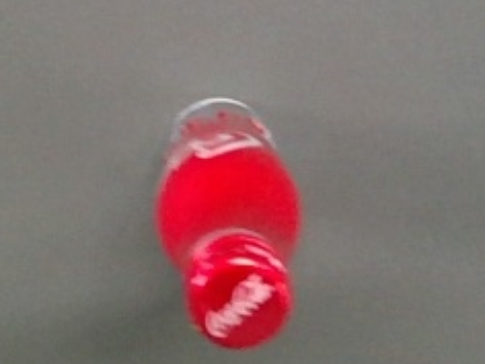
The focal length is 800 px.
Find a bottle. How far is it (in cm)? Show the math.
Pixel: (229, 202)
Edge pixels: (157, 224), (299, 224)
Apparent span = 299 − 157 = 142 px
Actual span ≈ 4.6 cm
Depth = focal length × actual span ÷ apparent span = 800 × 4.6 ÷ 142 = 25.9 cm
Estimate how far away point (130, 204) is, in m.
0.391
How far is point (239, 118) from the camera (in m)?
0.341
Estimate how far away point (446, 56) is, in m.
0.381
